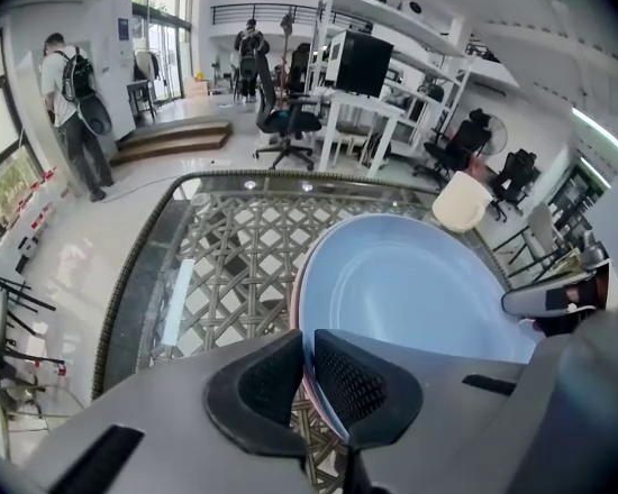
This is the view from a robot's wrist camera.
Pixel 238,120 lies at roughly 2.0 metres from the camera.
Of pixel 352,146 and pixel 353,311, the camera is closer to pixel 353,311.
Between pixel 318,152 and pixel 370,256, the more distant from the lens is pixel 318,152.
The estimated distance from pixel 352,146 to pixel 318,152 is 0.4 metres.
